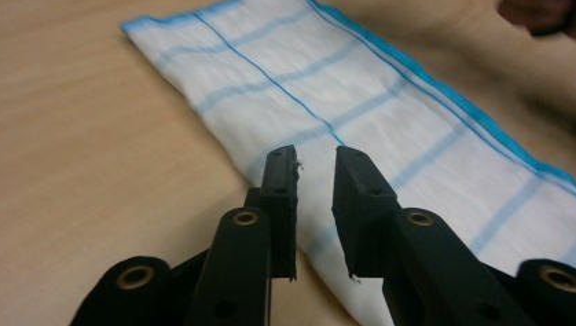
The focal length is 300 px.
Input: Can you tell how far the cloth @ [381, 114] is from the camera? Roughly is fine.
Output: Around 19 cm
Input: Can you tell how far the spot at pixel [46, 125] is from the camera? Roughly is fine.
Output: Around 15 cm
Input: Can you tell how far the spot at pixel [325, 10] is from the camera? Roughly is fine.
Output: Around 25 cm
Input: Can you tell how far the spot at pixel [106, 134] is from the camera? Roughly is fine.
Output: Around 15 cm
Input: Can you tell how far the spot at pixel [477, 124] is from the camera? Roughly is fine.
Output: Around 20 cm
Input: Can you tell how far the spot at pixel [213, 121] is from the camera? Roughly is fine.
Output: Around 16 cm
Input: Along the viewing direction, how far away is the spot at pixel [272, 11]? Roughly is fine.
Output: Around 24 cm
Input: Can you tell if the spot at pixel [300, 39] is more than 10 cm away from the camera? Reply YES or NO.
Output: YES
